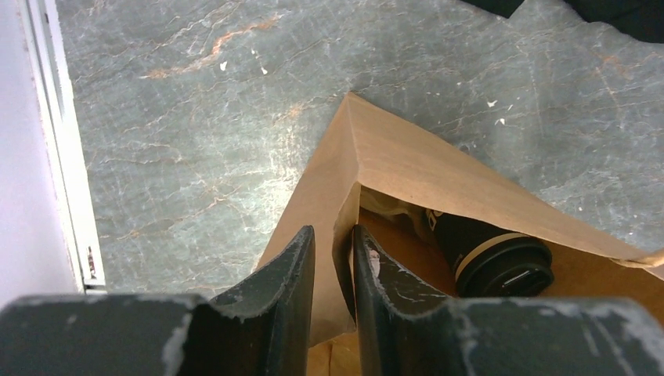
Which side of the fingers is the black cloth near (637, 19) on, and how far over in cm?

right by 32.5 cm

